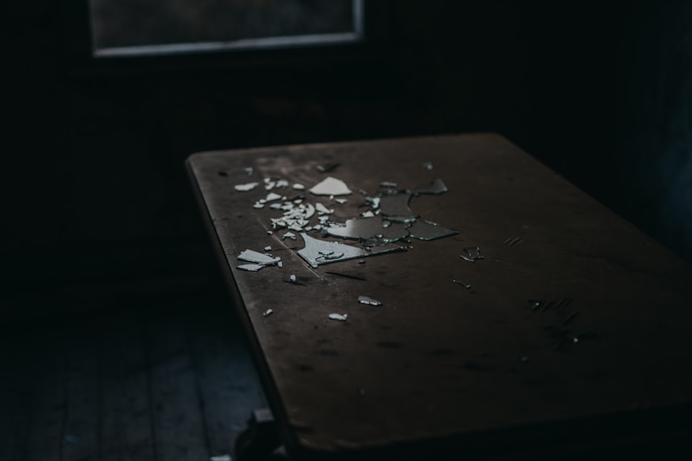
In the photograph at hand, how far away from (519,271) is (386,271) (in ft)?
0.80

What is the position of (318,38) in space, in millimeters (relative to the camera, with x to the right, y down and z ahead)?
(-99, -700, 2923)

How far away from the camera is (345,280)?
56.2 inches

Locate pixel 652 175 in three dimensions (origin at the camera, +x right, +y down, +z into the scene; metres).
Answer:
(1.11, -0.20, 2.90)

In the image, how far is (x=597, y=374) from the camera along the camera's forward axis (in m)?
1.14

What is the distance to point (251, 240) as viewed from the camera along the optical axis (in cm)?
159

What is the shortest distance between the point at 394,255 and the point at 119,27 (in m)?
7.61

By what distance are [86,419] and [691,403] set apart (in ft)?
5.67

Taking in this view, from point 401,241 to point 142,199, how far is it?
159cm

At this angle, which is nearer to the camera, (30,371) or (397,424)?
(397,424)

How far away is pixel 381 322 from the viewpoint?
50.7 inches

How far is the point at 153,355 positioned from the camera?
8.64ft

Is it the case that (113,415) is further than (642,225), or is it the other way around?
(642,225)

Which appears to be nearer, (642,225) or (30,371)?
(30,371)

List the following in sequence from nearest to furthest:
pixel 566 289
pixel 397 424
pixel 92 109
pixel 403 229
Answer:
pixel 397 424 < pixel 566 289 < pixel 403 229 < pixel 92 109

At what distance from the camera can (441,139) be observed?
7.60 ft

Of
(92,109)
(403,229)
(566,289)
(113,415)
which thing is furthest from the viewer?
(92,109)

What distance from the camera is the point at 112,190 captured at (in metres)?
2.90

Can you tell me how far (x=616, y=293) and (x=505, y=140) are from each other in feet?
3.30

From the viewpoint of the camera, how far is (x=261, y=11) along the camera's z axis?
776 centimetres

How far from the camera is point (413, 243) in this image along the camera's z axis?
5.22 feet

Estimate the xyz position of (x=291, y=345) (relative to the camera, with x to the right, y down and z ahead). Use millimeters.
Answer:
(-83, 174, 1216)

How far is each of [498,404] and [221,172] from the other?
1.13 m
